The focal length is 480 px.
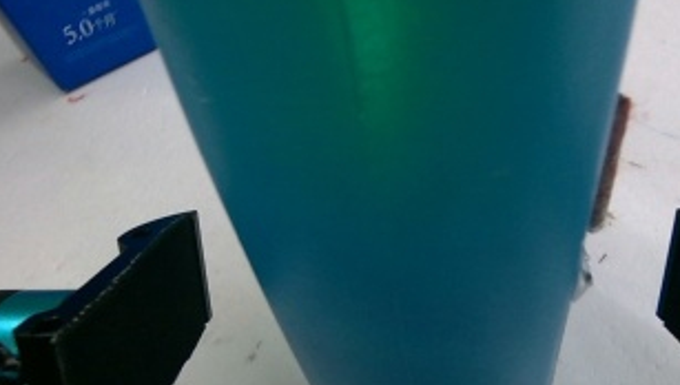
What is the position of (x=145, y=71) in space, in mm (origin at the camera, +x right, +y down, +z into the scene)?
(-123, -77, 318)

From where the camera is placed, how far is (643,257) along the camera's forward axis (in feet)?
0.513

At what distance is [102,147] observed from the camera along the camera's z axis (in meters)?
0.264

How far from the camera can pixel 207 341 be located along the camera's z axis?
0.168m

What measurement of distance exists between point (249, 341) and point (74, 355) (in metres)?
0.106

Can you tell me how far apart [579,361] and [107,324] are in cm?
12.8

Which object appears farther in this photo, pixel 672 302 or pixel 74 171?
pixel 74 171

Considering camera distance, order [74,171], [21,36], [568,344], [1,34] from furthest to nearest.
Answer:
[1,34]
[21,36]
[74,171]
[568,344]

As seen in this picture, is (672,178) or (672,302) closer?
(672,302)

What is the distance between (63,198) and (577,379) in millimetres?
232

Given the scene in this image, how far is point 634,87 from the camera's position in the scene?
0.220 metres

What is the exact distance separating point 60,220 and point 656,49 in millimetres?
303

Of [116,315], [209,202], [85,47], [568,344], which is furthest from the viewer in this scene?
[85,47]

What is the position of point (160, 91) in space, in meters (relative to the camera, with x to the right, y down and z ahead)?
(-0.105, -0.060, 0.295)

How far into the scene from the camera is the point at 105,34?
1.038ft

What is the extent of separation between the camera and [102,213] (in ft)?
0.740

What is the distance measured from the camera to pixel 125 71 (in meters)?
0.323

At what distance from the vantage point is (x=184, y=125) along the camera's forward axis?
0.265 m

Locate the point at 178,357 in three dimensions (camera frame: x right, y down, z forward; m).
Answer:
(-0.029, 0.030, 0.088)

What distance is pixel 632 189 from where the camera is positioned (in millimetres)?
178

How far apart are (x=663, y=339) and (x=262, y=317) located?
129 millimetres

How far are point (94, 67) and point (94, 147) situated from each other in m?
0.082
